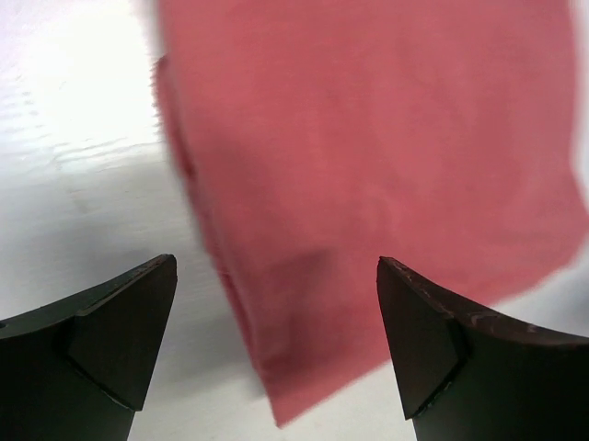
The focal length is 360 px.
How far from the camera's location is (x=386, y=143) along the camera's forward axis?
200mm

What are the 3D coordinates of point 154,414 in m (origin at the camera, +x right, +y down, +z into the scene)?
(-0.077, 0.110, 0.206)

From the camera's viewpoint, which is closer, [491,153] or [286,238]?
[286,238]

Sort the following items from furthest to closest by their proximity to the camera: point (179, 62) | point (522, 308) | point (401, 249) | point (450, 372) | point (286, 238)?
point (522, 308), point (401, 249), point (286, 238), point (179, 62), point (450, 372)

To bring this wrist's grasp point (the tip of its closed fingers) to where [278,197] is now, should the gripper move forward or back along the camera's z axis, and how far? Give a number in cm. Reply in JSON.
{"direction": "forward", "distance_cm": 3.2}

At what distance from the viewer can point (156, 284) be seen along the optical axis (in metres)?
0.13

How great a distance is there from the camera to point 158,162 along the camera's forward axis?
0.18m

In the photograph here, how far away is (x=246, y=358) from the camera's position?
0.22m

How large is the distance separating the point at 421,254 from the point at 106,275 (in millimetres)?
178

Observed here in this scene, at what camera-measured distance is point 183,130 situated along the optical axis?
161mm

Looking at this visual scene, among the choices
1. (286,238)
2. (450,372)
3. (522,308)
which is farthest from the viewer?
(522,308)

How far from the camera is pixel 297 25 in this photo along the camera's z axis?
0.570 feet

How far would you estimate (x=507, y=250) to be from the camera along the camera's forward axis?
0.25 meters

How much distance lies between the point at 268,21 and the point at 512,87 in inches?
6.40

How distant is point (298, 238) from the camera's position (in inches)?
7.39

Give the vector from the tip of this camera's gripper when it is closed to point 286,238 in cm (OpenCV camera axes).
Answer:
(0.5, -0.9, 3.6)

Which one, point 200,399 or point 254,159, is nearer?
point 254,159

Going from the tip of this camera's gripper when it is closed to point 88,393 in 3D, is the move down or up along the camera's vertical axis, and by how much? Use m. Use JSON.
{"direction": "down", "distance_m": 0.025}

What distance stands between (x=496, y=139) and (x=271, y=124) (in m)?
0.15

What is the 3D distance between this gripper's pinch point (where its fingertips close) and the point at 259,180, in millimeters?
47

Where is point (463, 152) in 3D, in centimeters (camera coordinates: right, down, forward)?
(10.8, -4.4, 22.0)

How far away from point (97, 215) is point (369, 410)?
0.750 feet

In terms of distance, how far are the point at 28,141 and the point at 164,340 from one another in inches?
4.70

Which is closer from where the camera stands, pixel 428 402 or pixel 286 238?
pixel 428 402

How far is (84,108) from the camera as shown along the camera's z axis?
16.5 cm

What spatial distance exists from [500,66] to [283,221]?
0.550 feet

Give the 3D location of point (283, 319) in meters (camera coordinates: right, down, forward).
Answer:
(-0.002, 0.050, 0.190)
